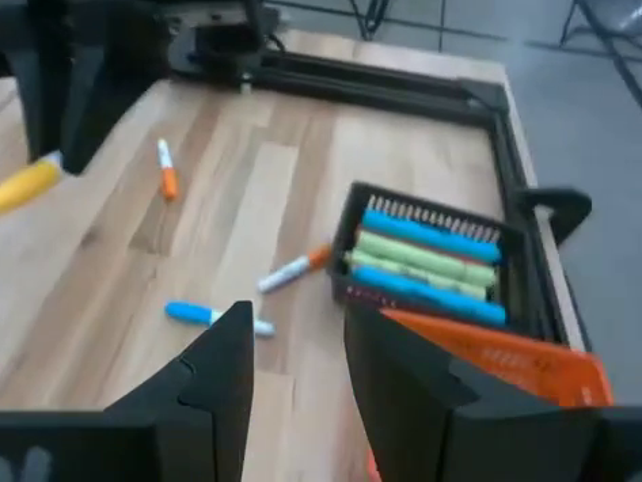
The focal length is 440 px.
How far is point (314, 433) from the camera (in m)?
0.308
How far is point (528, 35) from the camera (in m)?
2.513
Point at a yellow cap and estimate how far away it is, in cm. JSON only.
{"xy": [35, 178], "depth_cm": 19.0}
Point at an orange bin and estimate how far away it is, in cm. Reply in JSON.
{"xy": [555, 372], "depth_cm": 30.9}
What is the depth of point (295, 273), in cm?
38.5
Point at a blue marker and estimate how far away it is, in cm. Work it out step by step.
Location: (401, 228)
Edge pixels: (364, 218), (500, 255)
Size in pixels = √((500 - 364)² + (255 - 218)²) = 141 px
Real size ≈ 11.9 cm
Distance = focal length · real size / size in pixels = 440 · 11.9 / 141 = 37.1 cm
